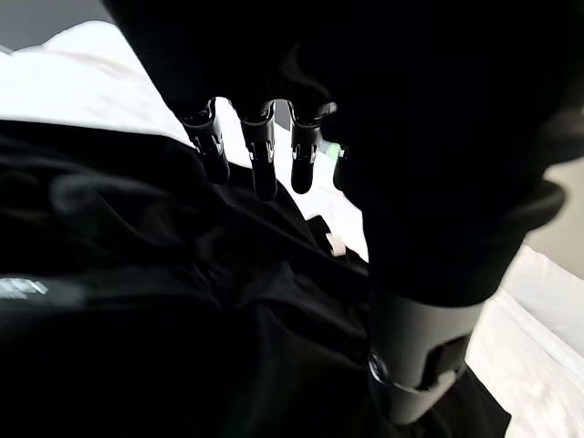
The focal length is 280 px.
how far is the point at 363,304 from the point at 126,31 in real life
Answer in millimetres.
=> roughly 270mm
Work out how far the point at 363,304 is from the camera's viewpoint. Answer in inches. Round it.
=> It's roughly 11in from the lens.
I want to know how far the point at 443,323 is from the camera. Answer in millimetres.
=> It's about 80mm away.
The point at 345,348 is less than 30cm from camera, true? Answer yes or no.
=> yes
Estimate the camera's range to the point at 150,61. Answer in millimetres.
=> Approximately 72mm.
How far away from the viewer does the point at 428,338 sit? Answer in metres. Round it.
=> Somewhere near 0.08m.
